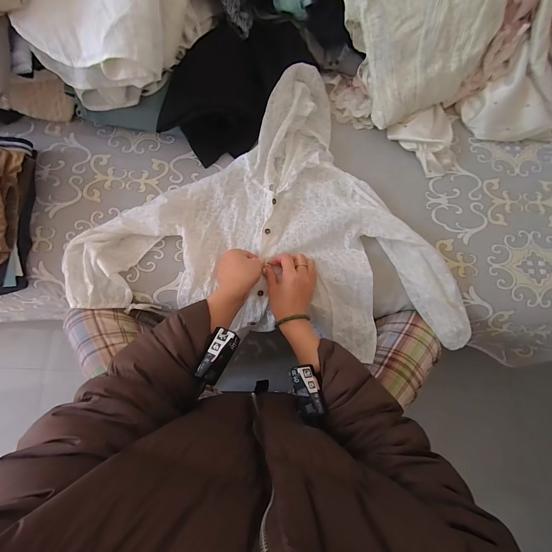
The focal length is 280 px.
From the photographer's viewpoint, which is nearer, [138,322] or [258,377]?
[138,322]

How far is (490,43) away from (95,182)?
826 millimetres

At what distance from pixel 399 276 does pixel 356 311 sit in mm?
102

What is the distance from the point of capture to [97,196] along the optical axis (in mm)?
535

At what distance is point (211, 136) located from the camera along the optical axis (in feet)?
1.832

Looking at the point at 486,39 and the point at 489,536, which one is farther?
the point at 486,39

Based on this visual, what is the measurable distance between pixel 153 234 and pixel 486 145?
0.720 meters

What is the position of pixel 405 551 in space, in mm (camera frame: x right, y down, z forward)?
(93, 201, 203)

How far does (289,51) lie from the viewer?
623mm

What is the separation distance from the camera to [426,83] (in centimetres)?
57.8

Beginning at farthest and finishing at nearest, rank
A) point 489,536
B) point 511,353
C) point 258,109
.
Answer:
1. point 511,353
2. point 258,109
3. point 489,536

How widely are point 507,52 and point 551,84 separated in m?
0.111

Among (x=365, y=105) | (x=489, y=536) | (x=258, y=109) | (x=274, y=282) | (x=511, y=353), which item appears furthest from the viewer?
(x=511, y=353)

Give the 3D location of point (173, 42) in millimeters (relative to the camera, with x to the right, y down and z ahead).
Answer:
(-167, -371, 456)

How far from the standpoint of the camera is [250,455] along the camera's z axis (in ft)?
0.990

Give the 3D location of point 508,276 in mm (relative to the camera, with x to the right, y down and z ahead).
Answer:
(431, 4, 560)

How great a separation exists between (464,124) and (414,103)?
150 millimetres

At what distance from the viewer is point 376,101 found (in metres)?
0.573

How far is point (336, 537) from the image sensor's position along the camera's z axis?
0.205 m

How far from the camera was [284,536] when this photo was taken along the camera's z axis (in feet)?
0.601

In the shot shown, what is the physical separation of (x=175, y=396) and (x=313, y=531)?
0.620 ft

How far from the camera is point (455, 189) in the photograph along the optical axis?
0.620 m
